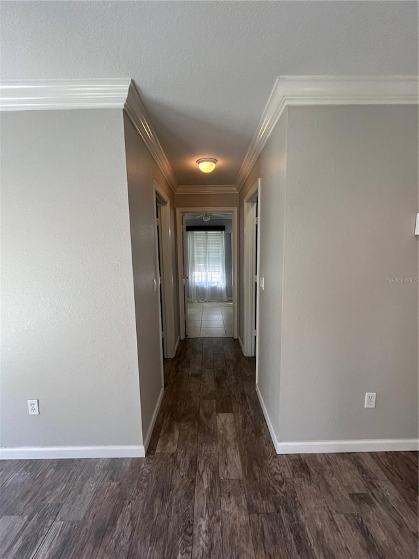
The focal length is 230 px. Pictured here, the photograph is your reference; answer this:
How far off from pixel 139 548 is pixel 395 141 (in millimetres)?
2643

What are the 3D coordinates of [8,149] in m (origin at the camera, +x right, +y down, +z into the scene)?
(-1.22, -0.78, 1.40)

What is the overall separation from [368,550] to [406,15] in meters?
2.43

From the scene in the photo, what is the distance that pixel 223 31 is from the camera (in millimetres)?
1023

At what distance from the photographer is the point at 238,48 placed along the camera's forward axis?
1109 mm

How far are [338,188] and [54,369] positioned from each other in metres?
2.20

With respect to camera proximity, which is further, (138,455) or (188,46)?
(138,455)

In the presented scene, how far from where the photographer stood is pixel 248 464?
1571 millimetres

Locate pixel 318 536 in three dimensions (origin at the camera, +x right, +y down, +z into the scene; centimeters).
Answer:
(55, 130, 118)

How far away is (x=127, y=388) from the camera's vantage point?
160 cm

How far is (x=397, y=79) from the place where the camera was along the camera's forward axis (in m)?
1.33

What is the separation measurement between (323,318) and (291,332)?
23 centimetres

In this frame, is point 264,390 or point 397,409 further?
point 264,390

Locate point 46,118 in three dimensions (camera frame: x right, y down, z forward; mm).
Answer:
(-979, -970, 1393)

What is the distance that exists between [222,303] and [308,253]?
5.10 m

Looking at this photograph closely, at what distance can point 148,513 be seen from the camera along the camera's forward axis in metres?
1.29

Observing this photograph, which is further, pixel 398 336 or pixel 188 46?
pixel 398 336

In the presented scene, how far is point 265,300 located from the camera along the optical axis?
2045mm

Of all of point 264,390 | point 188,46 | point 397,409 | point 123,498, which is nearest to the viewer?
point 188,46

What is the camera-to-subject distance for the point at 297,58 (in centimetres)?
118

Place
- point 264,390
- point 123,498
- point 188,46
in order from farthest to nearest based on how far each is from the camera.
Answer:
point 264,390 > point 123,498 > point 188,46

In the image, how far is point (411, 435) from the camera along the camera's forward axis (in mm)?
1661

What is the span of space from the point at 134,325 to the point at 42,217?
0.89 meters
